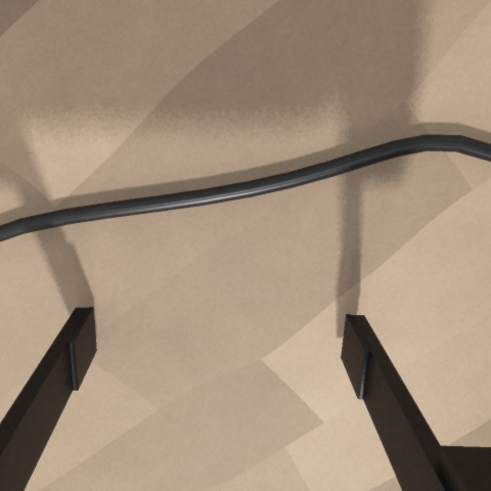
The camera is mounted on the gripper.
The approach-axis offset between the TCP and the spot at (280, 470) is 0.5 centimeters.
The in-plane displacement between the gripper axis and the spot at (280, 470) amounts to 1.9 centimeters to the right and 5.1 centimeters down.
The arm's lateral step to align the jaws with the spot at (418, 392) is 5.9 centimeters to the right.
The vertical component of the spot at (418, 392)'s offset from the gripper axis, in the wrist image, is 2.2 centimeters down.
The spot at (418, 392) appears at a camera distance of 14.1 centimeters.
